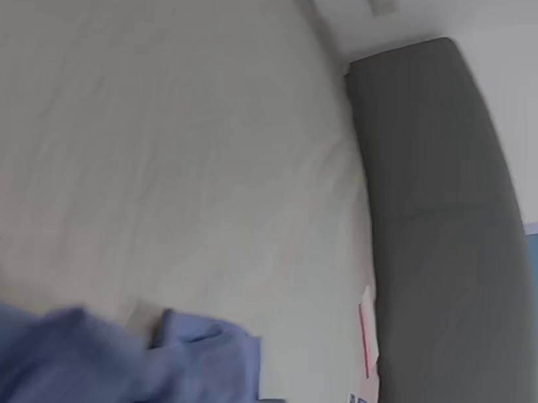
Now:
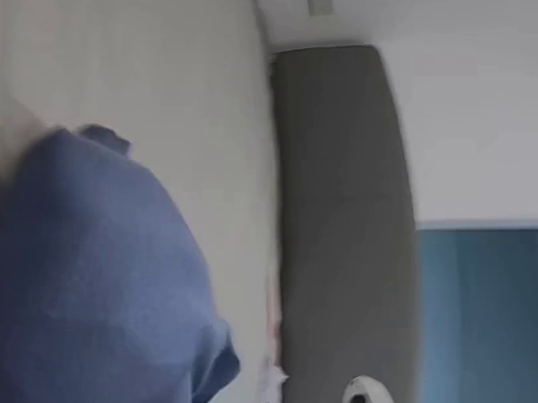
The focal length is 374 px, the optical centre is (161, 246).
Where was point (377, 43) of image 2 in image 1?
[452, 34]
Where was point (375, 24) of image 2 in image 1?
[444, 14]
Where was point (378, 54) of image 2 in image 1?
[455, 46]
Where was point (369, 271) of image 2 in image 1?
[476, 291]
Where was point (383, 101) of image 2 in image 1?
[468, 95]
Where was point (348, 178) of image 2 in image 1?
[442, 187]
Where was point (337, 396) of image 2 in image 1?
out of view
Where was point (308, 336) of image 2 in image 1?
[411, 374]
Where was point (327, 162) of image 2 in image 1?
[418, 172]
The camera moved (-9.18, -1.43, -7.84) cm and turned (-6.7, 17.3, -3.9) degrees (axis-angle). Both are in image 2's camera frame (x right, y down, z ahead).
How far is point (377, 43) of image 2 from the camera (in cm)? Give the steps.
In image 1: (452, 34)
Lens distortion: too large to triangulate
Depth by eye ≈ 135.1 cm
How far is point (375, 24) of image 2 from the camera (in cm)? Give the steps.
In image 1: (444, 14)
Lens distortion: too large to triangulate
Depth by eye ≈ 125.7 cm
